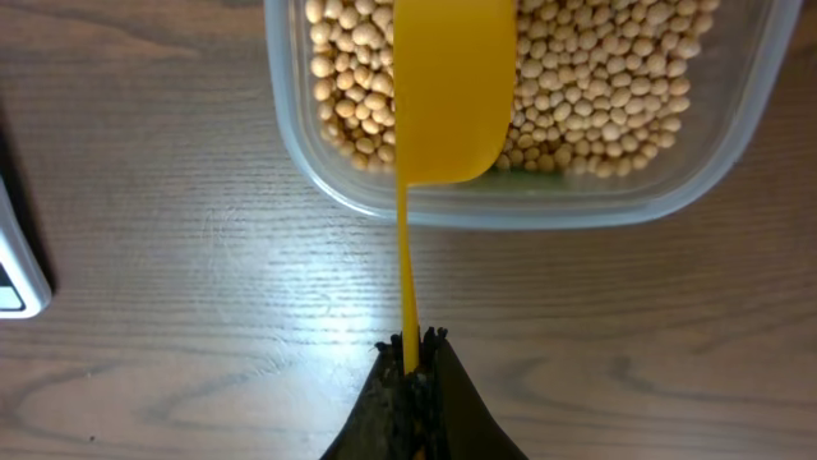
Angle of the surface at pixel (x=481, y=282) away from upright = 90°
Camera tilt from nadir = 24°
